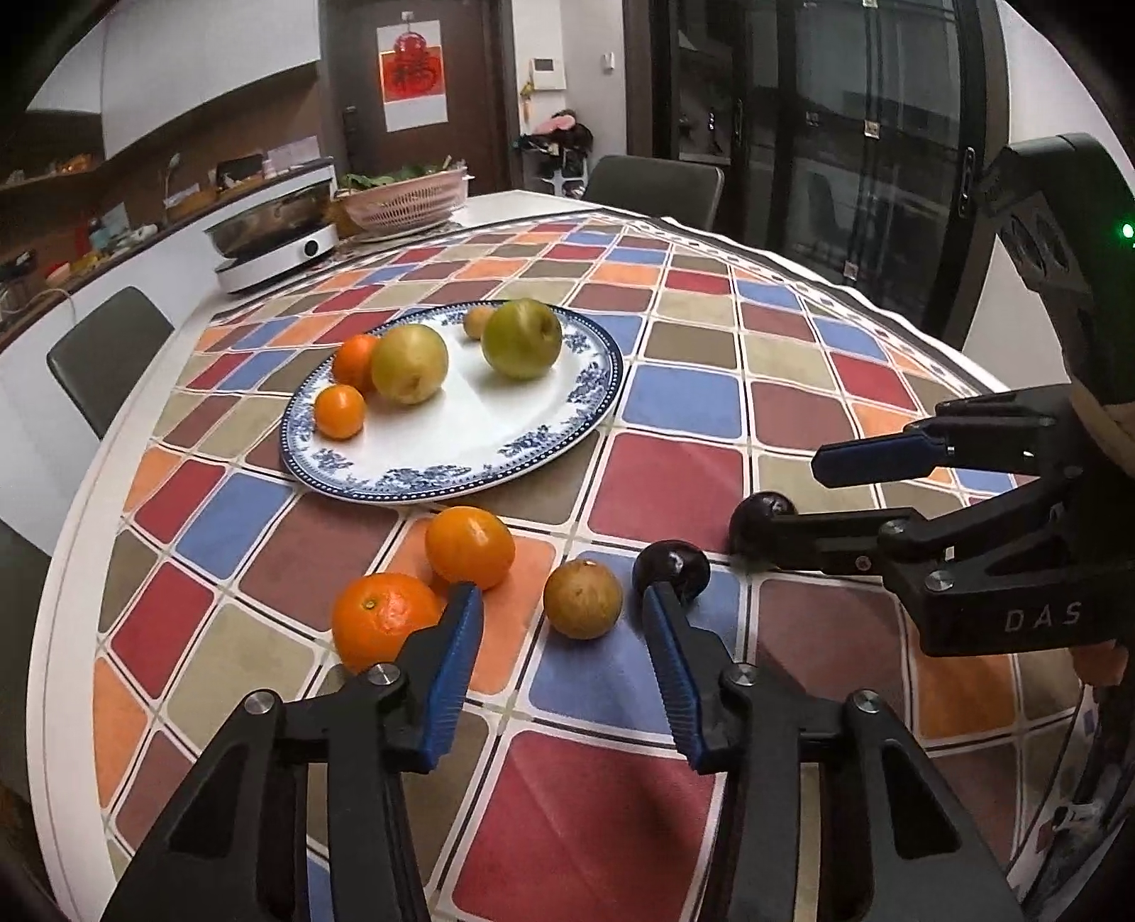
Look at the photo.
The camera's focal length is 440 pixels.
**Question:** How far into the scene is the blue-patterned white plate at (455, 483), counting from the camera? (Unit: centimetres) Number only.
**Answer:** 18.7

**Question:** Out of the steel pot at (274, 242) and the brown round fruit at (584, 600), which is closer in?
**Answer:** brown round fruit

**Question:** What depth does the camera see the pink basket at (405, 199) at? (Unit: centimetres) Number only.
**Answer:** 57.4

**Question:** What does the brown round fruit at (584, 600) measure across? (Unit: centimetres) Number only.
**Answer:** 2.7

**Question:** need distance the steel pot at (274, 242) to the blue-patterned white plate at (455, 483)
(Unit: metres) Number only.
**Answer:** 0.686

